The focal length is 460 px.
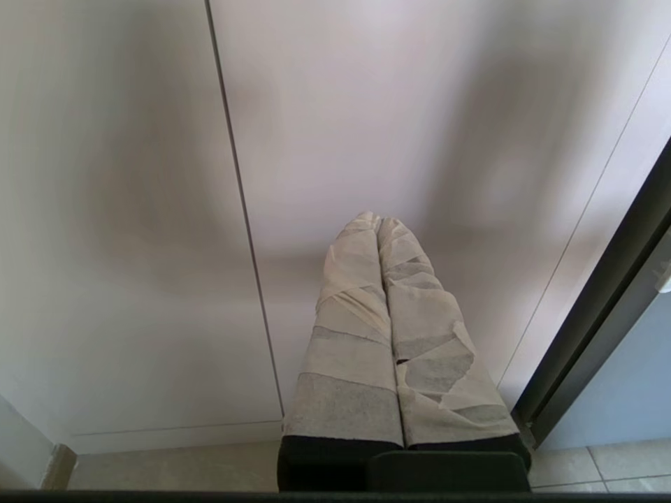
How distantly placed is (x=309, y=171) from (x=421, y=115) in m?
0.143

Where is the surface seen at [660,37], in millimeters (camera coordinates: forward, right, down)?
(470, 330, -218)

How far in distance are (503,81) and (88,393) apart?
902mm

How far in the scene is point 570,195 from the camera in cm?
61.9

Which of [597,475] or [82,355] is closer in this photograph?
[82,355]

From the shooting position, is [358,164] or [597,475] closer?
[358,164]

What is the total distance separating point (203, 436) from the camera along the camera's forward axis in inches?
42.52

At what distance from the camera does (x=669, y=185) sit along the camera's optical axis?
62.3 cm

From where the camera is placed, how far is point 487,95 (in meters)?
0.498

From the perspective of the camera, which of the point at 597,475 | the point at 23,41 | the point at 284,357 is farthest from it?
the point at 597,475

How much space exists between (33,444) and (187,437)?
0.318m

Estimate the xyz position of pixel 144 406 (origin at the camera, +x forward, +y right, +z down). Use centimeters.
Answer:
(95.0, -40.0, 32.4)

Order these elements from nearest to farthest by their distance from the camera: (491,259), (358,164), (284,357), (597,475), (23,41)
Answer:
1. (23,41)
2. (358,164)
3. (491,259)
4. (284,357)
5. (597,475)

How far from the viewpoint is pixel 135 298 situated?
693 millimetres

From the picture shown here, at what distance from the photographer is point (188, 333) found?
772 millimetres

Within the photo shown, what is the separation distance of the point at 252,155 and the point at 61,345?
513mm

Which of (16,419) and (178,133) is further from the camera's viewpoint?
(16,419)

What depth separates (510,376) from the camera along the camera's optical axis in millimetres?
994

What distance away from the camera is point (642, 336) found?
0.733 m

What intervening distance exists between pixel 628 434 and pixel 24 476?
4.403 feet

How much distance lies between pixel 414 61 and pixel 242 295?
0.422 meters

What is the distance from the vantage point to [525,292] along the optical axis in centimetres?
76.9

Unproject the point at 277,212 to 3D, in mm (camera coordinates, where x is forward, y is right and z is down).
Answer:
(593, -77, -51)
